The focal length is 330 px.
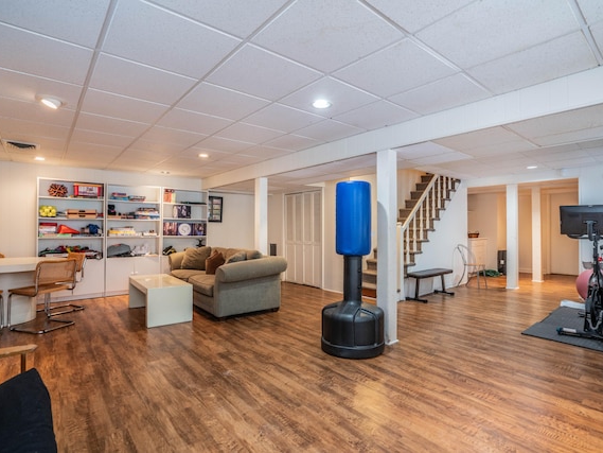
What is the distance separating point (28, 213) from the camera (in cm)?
573

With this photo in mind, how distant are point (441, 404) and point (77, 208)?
6.64 m

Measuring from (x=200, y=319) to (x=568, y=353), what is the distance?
14.3 ft

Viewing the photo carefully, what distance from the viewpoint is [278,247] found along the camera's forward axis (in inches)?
327

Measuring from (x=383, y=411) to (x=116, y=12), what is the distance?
289 centimetres

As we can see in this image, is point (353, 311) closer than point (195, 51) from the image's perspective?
No

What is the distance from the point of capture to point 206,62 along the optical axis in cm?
223

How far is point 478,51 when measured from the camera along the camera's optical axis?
6.81 feet

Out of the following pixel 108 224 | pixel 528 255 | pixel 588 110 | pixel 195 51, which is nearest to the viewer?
pixel 195 51

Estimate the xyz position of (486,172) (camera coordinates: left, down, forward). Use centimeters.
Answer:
(-360, -105, 631)

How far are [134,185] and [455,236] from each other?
6.96m

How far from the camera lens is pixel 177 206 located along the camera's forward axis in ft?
23.3

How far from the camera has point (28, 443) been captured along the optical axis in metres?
1.21

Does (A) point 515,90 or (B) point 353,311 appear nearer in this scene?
(A) point 515,90

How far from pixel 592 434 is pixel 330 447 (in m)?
1.63

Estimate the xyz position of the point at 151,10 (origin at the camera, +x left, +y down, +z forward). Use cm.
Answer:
(77, -111, 170)

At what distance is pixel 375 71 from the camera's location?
2.35 meters

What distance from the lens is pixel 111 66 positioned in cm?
230

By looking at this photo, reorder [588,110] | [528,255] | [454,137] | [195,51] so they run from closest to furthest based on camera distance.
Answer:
[195,51]
[588,110]
[454,137]
[528,255]

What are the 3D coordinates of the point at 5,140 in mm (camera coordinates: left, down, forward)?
(3718, -1081, 4202)

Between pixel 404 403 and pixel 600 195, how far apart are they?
578 centimetres

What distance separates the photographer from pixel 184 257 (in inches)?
245

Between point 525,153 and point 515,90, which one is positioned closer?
point 515,90
